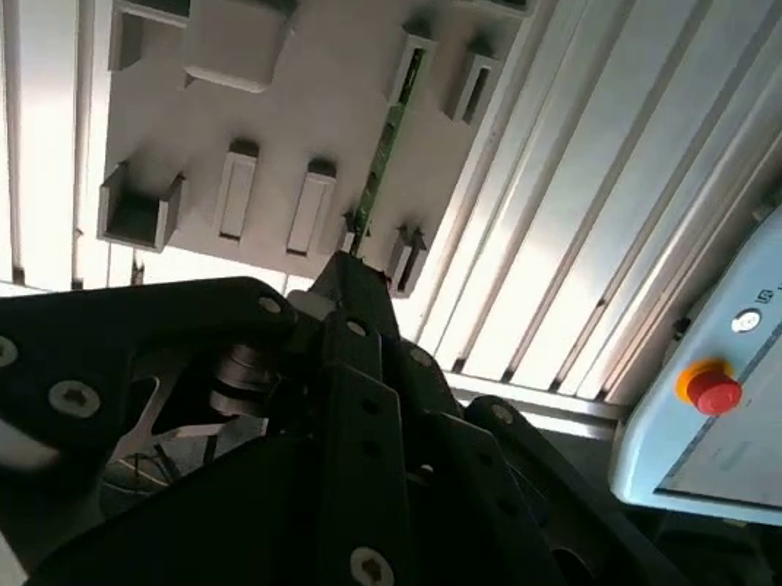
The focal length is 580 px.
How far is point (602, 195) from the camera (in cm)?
35.8
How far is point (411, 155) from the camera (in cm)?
33.9
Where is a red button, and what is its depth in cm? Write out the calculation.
Position in the image: (714, 390)
Opposite edges: (700, 411), (726, 375)
Span in pixels = √((726 − 700)² + (411 − 375)²) = 44 px
Physical span ≈ 2.8 cm
Depth = focal length × physical span ÷ span in pixels = 580 × 2.8 ÷ 44 = 36.9 cm
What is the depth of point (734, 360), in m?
0.38
